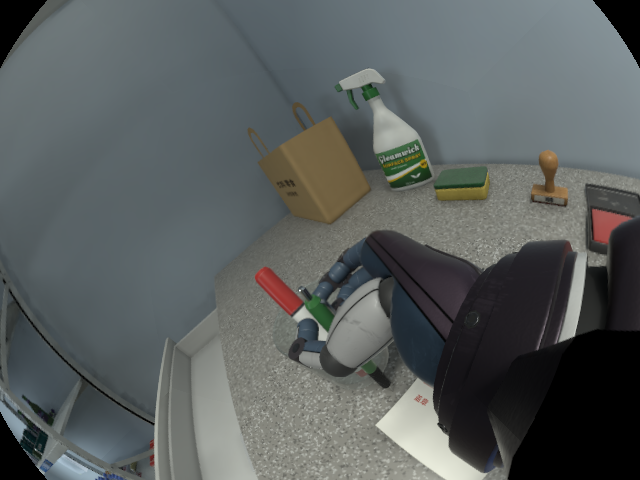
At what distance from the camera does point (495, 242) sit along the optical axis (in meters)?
0.21

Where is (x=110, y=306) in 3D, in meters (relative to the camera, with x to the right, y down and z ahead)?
(-0.810, 0.257, 0.541)

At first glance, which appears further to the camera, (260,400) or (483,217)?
(483,217)

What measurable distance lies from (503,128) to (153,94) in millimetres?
1010

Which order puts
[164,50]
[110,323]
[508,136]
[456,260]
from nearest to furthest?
[456,260] < [508,136] < [164,50] < [110,323]

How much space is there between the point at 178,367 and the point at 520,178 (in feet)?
3.26

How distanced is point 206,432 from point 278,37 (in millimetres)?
1154

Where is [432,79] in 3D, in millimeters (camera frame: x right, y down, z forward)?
(225, -321, 315)

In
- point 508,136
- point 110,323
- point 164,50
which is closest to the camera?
point 508,136

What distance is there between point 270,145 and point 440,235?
2.225 feet

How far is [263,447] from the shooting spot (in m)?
0.15

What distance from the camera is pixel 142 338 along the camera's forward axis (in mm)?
618

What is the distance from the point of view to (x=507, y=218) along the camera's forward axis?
224mm

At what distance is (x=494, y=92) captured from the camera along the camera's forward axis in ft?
0.77

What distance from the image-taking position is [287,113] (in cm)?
74.7

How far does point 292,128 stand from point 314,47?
35.1cm

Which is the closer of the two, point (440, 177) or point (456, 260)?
point (456, 260)

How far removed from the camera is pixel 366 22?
0.30 meters

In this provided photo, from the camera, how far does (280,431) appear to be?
168 millimetres

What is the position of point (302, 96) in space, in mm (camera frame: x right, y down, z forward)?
(-62, -512, 664)

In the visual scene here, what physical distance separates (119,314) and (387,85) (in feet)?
3.79

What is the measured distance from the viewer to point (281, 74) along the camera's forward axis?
0.64 meters

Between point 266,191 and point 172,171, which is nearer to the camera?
point 172,171
